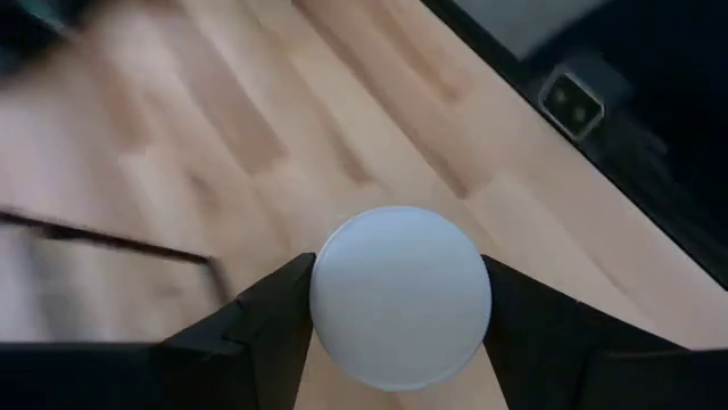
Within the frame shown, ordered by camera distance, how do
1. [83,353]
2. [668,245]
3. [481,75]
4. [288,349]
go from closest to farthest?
[83,353], [288,349], [668,245], [481,75]

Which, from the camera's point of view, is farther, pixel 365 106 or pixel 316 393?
pixel 365 106

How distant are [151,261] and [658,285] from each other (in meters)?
0.386

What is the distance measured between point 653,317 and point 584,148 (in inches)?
4.91

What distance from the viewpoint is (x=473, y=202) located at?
0.919ft

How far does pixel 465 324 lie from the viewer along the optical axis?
8.4 cm

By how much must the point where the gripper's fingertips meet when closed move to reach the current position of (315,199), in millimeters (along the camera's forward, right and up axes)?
(193, -51, 26)

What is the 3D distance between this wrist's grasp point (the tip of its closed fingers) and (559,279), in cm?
19.6

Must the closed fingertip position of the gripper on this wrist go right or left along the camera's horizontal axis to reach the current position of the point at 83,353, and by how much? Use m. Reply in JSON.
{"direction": "left", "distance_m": 0.037}

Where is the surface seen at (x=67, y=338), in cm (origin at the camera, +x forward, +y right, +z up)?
(30.5, -25.0, -10.9)

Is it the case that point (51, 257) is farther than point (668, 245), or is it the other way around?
point (51, 257)

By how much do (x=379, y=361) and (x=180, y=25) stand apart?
432 mm

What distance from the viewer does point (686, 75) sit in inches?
10.99

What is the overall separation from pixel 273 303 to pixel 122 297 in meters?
0.305

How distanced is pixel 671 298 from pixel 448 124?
0.644 feet

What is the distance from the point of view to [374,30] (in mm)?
344

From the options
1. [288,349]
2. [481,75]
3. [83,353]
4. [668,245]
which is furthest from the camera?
[481,75]

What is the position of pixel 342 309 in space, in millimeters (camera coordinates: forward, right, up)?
(86, -5, -24)

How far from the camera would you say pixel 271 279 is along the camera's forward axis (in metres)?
0.084

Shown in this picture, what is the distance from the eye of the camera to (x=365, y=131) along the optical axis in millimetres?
311

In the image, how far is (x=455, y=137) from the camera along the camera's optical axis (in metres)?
0.296

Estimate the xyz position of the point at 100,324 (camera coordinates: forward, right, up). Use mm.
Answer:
(304, -221, -97)

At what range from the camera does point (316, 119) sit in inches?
12.75

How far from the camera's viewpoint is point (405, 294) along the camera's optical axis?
86mm

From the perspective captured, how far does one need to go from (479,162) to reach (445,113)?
0.051 meters

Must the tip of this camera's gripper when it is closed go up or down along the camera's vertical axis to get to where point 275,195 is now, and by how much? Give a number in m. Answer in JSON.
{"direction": "up", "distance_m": 0.030}
